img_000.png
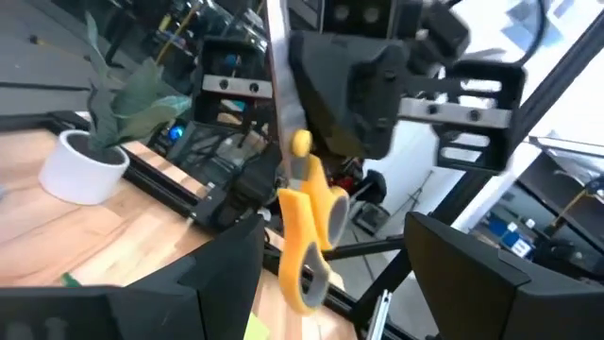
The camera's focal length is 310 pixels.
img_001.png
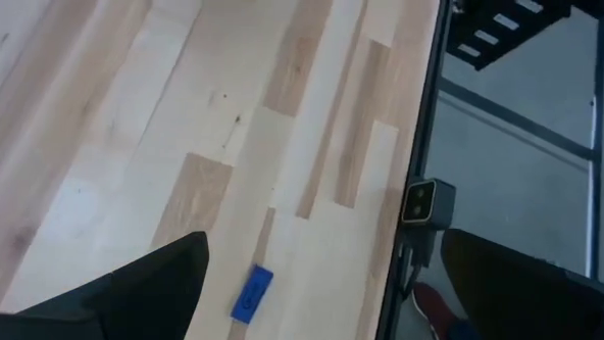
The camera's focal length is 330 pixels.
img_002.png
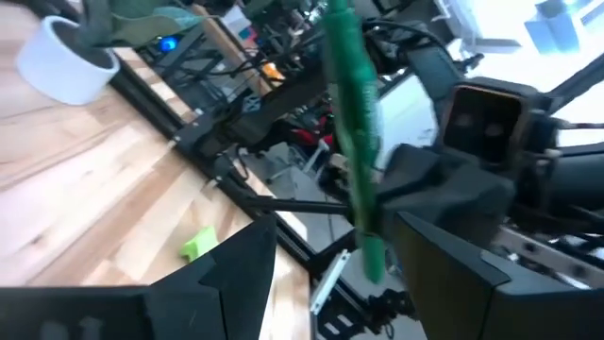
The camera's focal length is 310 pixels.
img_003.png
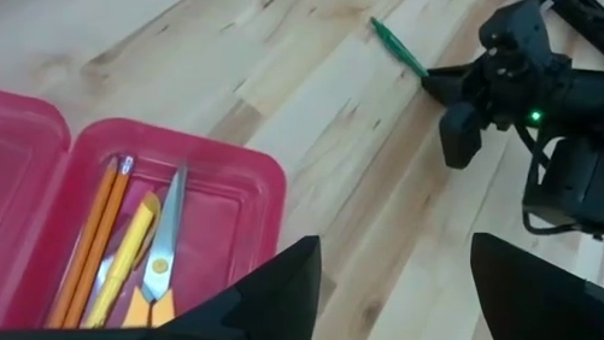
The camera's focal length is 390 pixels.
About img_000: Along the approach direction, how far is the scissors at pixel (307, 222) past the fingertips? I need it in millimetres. 31 millimeters
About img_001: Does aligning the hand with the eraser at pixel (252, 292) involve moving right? no
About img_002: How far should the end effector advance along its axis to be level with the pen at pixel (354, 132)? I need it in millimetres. 13 millimeters
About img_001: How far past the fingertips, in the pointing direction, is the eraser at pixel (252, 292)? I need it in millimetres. 152 millimeters
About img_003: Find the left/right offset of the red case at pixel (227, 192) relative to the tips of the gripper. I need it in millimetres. left: 115 millimeters
